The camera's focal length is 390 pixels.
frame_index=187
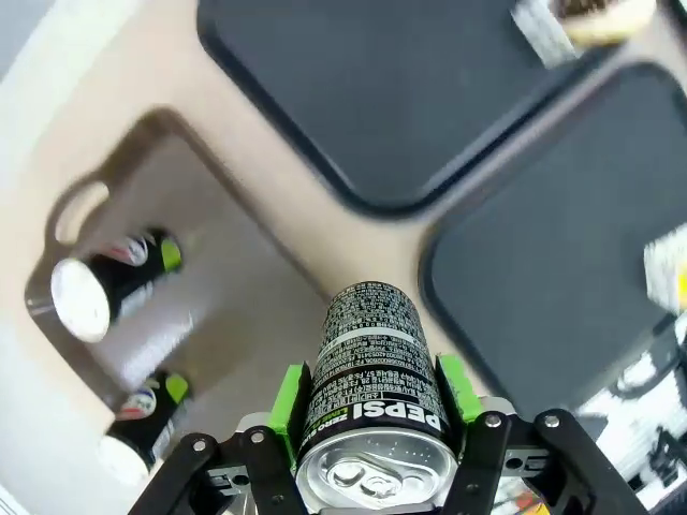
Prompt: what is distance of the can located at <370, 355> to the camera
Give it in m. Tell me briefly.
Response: About 0.130 metres.

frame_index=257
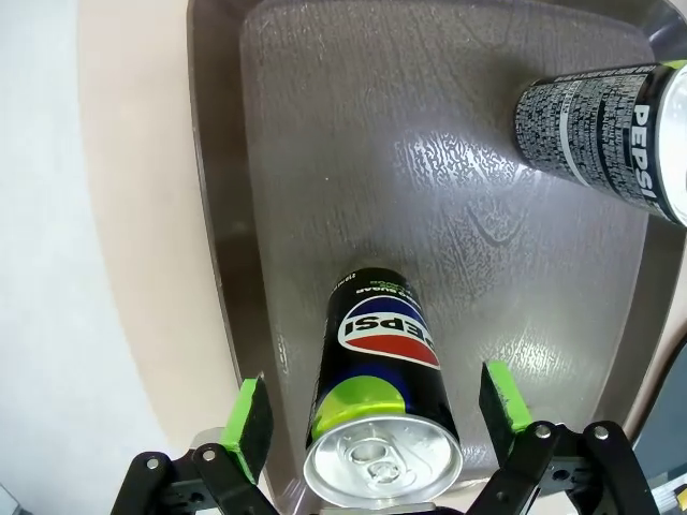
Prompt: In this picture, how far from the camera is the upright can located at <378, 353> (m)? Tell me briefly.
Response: The upright can located at <378, 353> sits about 0.135 metres away.

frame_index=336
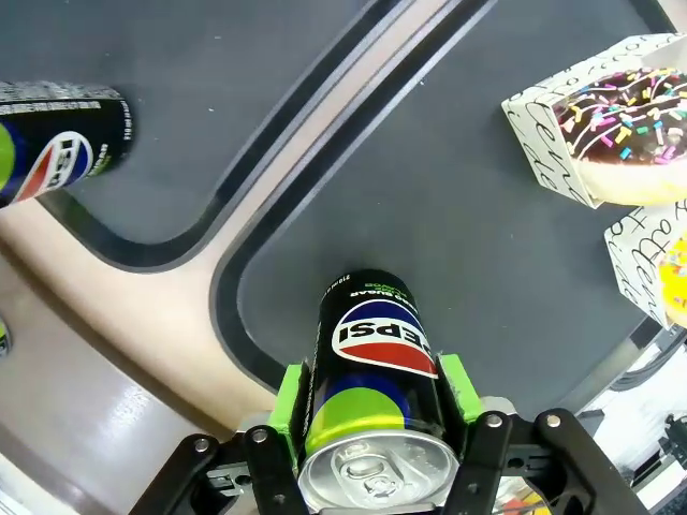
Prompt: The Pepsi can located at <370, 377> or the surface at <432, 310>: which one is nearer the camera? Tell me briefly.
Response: That would be the Pepsi can located at <370, 377>.

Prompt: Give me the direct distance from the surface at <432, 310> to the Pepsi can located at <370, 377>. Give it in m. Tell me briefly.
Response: I'd say 0.111 metres.

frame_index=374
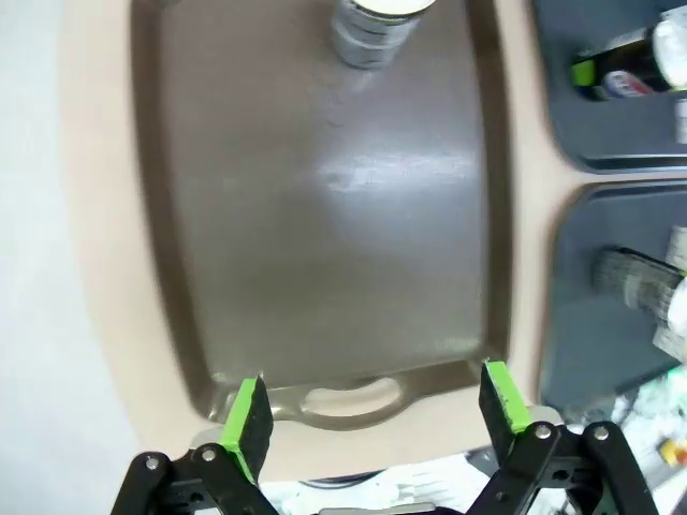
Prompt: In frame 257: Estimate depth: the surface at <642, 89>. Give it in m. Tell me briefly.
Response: That's 0.080 metres.

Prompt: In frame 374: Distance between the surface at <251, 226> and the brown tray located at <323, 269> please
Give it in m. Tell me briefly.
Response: Estimated: 0.067 metres.

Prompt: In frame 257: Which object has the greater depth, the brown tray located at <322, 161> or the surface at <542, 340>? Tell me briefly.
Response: the surface at <542, 340>

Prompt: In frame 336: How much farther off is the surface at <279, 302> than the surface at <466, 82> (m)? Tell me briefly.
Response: 0.045 metres farther.

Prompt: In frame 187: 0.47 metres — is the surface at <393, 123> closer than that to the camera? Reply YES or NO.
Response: YES

